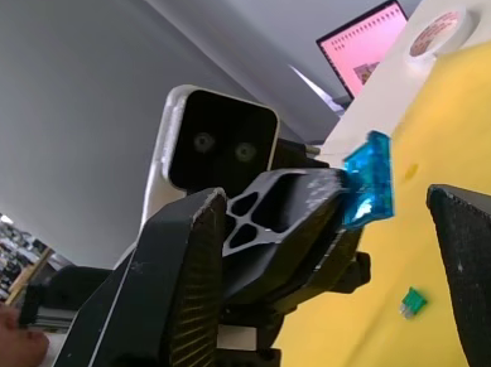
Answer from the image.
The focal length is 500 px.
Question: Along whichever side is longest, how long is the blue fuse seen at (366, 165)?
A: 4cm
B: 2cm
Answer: B

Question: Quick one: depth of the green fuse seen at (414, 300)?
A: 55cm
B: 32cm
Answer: B

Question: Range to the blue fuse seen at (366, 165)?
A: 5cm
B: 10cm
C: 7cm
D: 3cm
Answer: B

